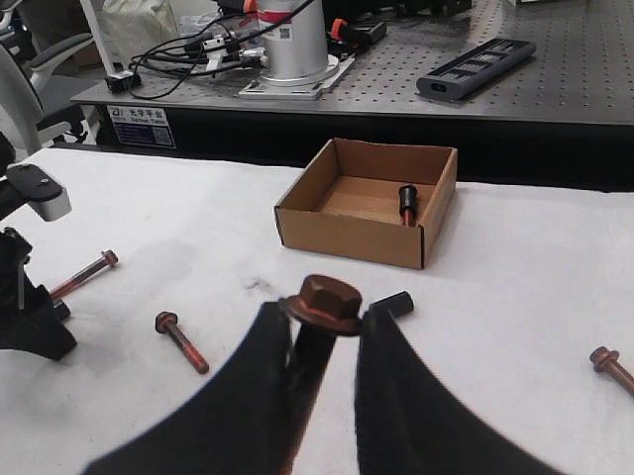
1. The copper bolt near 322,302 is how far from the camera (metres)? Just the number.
0.114
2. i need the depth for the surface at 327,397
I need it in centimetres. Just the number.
35.3
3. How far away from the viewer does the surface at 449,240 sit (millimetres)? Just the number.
483
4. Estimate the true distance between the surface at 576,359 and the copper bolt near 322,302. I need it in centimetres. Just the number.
31.1
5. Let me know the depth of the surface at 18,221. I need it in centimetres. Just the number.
63.9
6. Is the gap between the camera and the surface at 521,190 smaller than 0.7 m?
Yes.
